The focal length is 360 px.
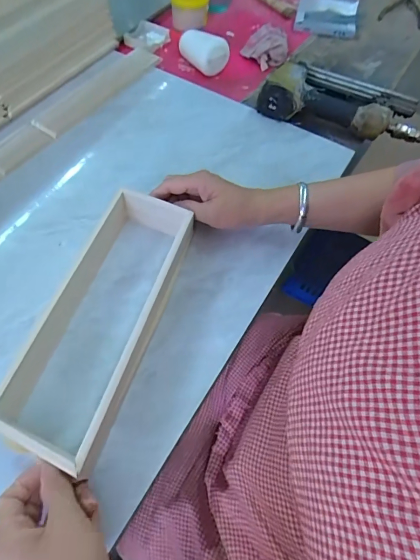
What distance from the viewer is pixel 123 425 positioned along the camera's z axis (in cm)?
36.7

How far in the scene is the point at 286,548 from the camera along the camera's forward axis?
0.342 metres

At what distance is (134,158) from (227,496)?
0.443 meters

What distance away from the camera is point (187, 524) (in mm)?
419

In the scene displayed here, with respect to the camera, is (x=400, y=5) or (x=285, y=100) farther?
(x=400, y=5)

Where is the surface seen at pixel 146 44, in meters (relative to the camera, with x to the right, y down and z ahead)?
(-0.131, -0.485, 0.690)

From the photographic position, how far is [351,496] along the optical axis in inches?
7.09

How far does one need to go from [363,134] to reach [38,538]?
2.067 feet

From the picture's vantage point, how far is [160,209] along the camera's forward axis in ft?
1.442

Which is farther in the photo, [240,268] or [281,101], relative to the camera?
[281,101]

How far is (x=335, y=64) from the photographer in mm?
700

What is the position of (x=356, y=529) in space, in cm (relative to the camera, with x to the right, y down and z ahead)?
(6.0, 10.4, 17.5)

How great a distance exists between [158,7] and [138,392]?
34.47 inches

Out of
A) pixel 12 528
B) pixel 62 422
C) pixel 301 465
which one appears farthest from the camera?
pixel 62 422

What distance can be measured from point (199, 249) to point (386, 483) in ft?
1.094

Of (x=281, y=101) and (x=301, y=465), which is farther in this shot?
(x=281, y=101)

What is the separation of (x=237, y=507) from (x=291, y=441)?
19.6 cm

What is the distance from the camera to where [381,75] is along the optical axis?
68.1 cm

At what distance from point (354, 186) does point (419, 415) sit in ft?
1.000

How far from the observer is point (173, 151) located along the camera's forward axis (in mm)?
546

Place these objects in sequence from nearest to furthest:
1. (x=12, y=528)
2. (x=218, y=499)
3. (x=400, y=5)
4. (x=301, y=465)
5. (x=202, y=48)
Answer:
(x=301, y=465) < (x=12, y=528) < (x=218, y=499) < (x=202, y=48) < (x=400, y=5)

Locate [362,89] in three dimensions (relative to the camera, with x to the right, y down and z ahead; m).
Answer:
(0.258, -0.329, 0.621)

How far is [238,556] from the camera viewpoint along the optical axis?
0.370m
